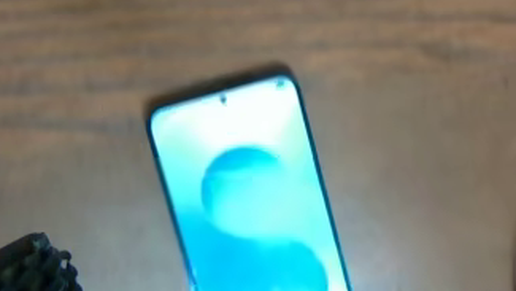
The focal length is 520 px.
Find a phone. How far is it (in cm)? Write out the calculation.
Position in the image: (227, 128)
Edges: (182, 252), (331, 214)
Size in the image = √((331 - 182)² + (252 - 214)²) = 154 px
True size ≈ 7.4 cm
Depth = focal length × true size / size in the image = 520 × 7.4 / 154 = 25.0 cm
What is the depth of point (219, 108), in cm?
24.4
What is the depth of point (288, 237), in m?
0.254
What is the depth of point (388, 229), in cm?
27.7
